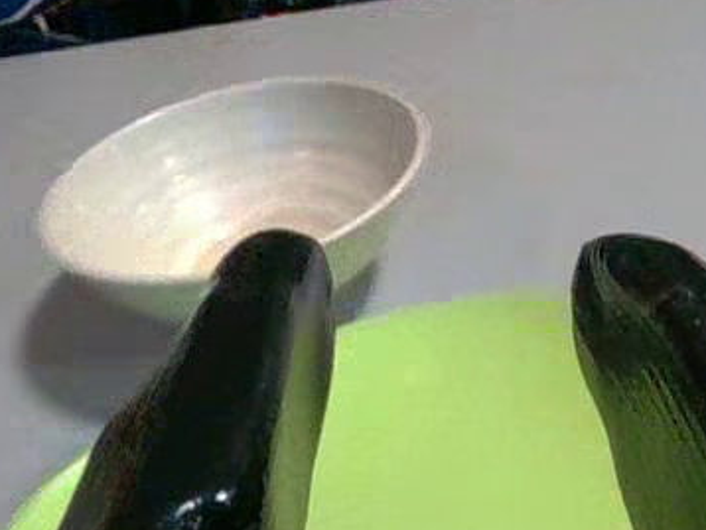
depth to the surface at (x=369, y=125) (cm): 34.3
farther from lens, the surface at (x=703, y=304) or the bowl at (x=233, y=180): bowl at (x=233, y=180)
camera range to the surface at (x=296, y=164) (cm): 37.1
